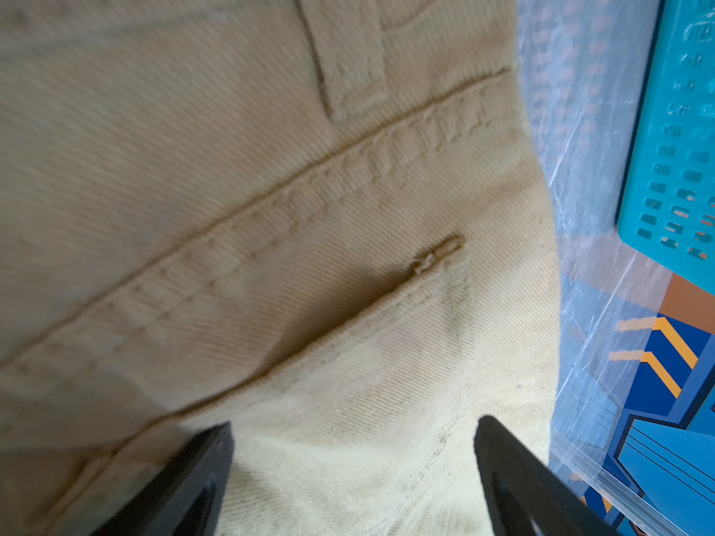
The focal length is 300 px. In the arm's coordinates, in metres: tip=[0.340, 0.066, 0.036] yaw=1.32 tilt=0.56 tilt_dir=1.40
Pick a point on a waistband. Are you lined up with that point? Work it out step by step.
Waistband: pixel (352, 54)
Spot straight below the gripper: (344, 415)
Gap right in the image ≈ 0.010 m
Gap up in the image ≈ 0.099 m
Image right, in the arm's axes = (cos(yaw), sin(yaw)) = (cos(1.32), sin(1.32)) = (0.248, 0.969)
Image up, in the arm's axes = (-sin(yaw), cos(yaw)) = (-0.969, 0.248)
Move = gap right × image right + gap up × image up = 0.010 × (0.248, 0.969) + 0.099 × (-0.969, 0.248) = (-0.093, 0.034) m
New position = tip + move = (0.340, 0.066) + (-0.093, 0.034) = (0.247, 0.100) m
Length of the move = √((-0.093)² + 0.034²) = 0.099 m
Lined up (within 0.02 m)? 0.099 ≥ 0.02, so no
